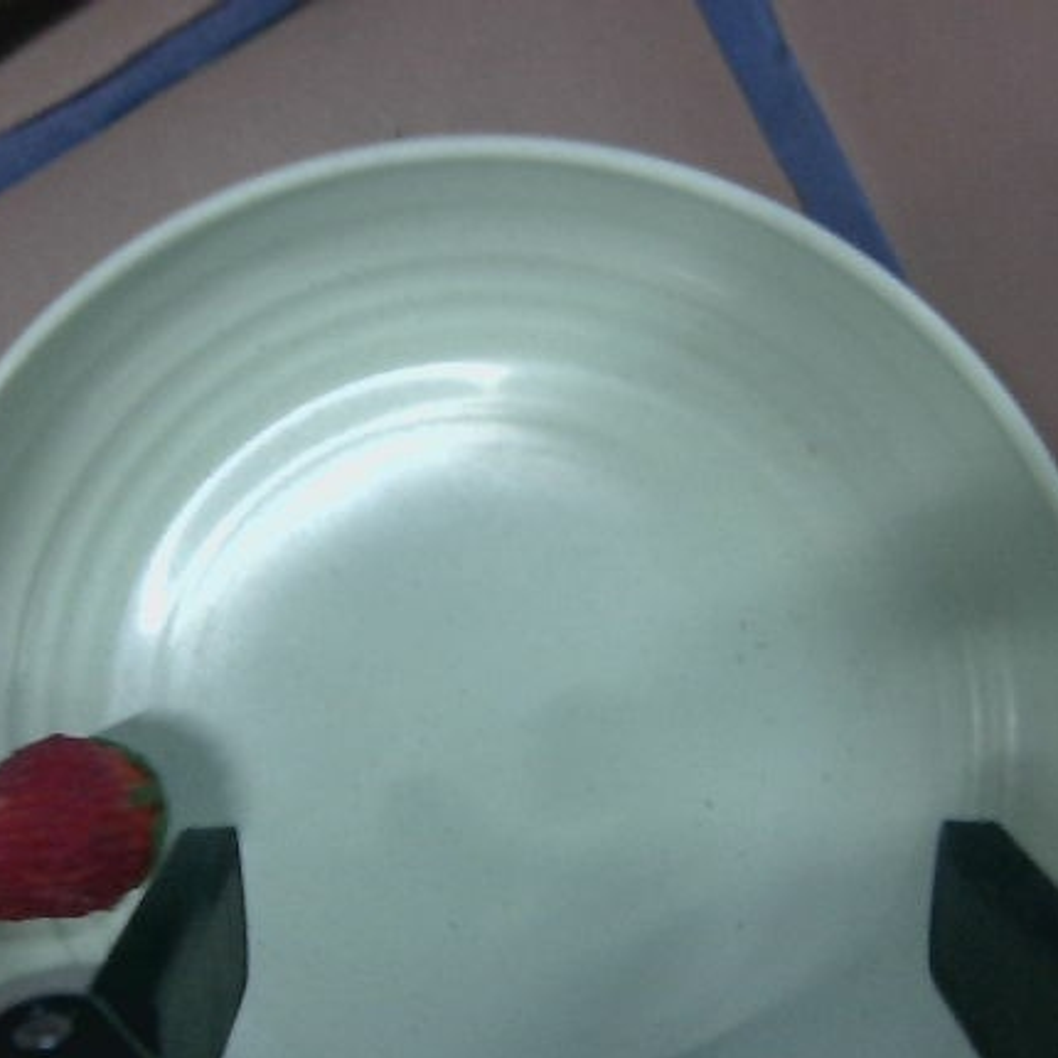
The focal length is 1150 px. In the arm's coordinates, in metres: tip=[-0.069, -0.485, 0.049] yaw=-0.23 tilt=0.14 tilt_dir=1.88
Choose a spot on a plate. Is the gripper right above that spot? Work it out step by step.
Plate: pixel (508, 370)
Going straight down, the gripper lands at: (590, 790)
Offset right in the image ≈ -0.013 m
Offset up in the image ≈ 0.071 m
Image right, in the arm's axes = (cos(yaw), sin(yaw)) = (cos(-0.23), sin(-0.23)) = (0.974, -0.228)
Image up, in the arm's axes = (-sin(yaw), cos(yaw)) = (0.228, 0.974)
Move = offset right · image right + offset up · image up = -0.013 · (0.974, -0.228) + 0.071 · (0.228, 0.974) = (0.004, 0.072) m
Target = tip + move = (-0.069, -0.485) + (0.004, 0.072) = (-0.065, -0.413) m
Distance to move = √(0.004² + 0.072²) = 0.072 m
Lined up (within 0.02 m)? 0.072 ≥ 0.02, so no
